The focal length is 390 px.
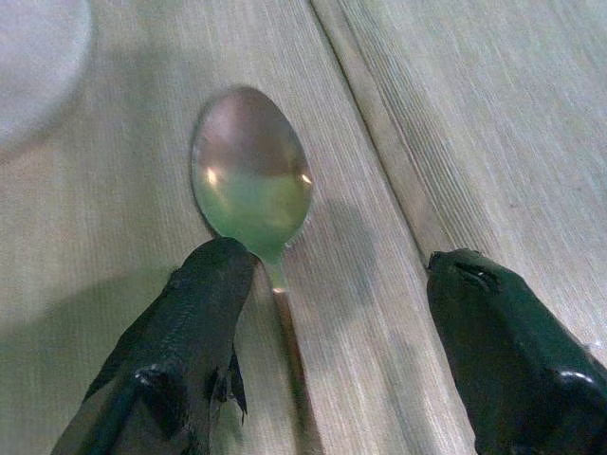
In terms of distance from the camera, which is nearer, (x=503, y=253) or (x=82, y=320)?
(x=82, y=320)

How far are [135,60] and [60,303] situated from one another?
102 millimetres

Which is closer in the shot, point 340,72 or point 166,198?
point 166,198

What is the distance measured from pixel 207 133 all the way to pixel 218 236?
0.142 feet

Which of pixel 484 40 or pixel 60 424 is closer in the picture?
pixel 60 424

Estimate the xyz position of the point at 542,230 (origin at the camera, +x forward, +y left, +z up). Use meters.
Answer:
(0.167, -0.103, -0.002)

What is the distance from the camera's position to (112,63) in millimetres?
158

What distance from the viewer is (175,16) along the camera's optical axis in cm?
17.2

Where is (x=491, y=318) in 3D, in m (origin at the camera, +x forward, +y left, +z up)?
(0.070, -0.034, -0.017)

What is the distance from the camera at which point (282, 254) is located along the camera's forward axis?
139mm

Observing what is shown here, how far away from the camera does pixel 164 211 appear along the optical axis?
140 mm

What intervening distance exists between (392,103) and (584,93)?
0.360 ft

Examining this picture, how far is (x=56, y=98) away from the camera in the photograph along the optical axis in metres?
0.123

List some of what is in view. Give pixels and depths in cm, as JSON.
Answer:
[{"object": "spoon", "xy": [252, 185], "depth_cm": 14.2}]

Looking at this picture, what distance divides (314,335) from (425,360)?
0.137 feet

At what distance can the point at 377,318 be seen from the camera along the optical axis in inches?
5.54

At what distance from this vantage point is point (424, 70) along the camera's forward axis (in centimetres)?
18.8

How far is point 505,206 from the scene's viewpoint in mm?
168
